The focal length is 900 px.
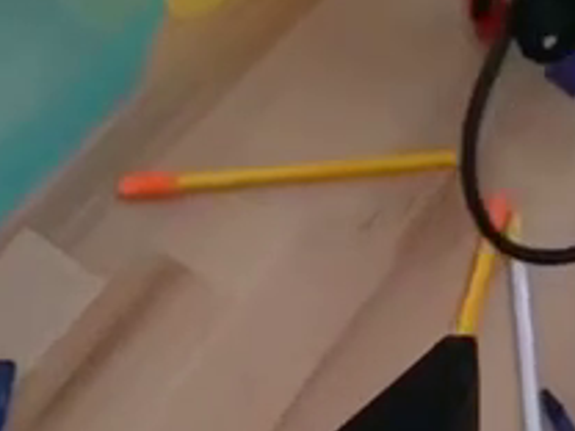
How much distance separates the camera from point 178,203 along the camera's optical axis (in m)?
0.42

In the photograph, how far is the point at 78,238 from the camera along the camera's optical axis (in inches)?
16.20

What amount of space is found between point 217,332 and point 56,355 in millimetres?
64

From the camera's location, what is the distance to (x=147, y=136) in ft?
1.42

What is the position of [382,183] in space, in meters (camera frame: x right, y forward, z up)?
(0.048, 0.442, 0.016)

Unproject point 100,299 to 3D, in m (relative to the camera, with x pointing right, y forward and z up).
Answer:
(-0.076, 0.404, -0.036)

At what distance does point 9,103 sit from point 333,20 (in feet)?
0.52

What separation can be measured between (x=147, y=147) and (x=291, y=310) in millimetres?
99

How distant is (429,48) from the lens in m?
0.47

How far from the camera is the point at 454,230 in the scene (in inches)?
17.24

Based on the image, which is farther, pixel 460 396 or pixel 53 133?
pixel 53 133

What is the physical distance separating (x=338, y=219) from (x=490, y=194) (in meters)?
0.08

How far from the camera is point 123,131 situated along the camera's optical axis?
0.43 meters

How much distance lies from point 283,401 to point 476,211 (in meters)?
0.13

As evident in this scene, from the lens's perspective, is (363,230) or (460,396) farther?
(363,230)

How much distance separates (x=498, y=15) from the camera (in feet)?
1.60

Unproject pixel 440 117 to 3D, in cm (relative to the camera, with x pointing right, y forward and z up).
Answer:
(8.0, 46.0, 5.1)

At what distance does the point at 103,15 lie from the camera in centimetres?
44.5

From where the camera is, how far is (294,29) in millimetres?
465

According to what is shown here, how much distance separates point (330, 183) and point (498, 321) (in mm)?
105
